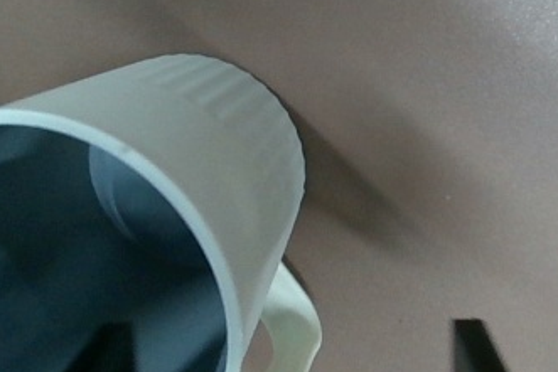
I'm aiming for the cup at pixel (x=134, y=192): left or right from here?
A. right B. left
B. left
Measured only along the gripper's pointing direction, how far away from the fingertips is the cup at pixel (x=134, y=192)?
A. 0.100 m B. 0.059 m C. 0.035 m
B. 0.059 m
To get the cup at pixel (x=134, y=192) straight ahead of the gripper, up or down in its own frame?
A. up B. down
A. up
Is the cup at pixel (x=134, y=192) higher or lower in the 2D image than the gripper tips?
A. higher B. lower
A. higher
